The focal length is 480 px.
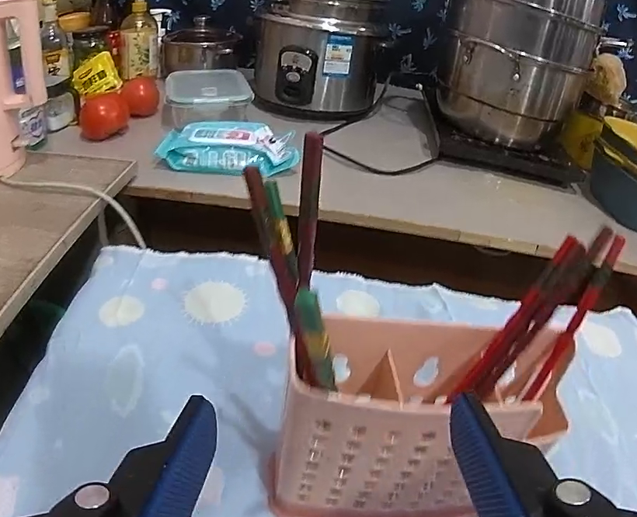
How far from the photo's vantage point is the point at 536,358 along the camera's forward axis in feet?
0.972

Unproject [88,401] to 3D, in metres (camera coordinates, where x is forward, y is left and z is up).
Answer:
(0.348, 0.189, -0.116)

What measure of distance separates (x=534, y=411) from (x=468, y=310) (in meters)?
0.285

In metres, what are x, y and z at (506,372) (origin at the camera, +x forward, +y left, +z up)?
(0.278, -0.118, -0.071)

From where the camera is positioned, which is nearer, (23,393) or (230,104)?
(23,393)

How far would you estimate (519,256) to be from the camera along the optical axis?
74.7 centimetres

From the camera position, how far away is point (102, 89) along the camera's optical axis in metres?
0.829

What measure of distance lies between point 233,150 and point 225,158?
0.63 inches

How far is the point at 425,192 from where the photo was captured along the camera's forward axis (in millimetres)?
687

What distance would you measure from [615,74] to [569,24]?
0.759 ft

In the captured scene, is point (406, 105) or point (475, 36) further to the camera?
point (406, 105)

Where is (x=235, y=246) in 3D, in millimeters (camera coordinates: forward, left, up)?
(756, 132, 20)

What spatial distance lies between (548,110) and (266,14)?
52.9 cm

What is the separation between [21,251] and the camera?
0.431 metres

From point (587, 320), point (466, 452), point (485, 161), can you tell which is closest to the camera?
point (466, 452)

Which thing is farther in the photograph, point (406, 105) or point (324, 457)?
point (406, 105)

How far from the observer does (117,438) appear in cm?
32.6

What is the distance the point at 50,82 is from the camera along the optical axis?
2.328 feet

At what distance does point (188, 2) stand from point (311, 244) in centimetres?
107.3

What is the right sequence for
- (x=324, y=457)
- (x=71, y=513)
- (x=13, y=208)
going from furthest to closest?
(x=13, y=208), (x=324, y=457), (x=71, y=513)

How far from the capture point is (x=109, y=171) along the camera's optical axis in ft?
1.910

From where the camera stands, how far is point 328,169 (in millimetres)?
706

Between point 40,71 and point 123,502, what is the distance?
0.608 m
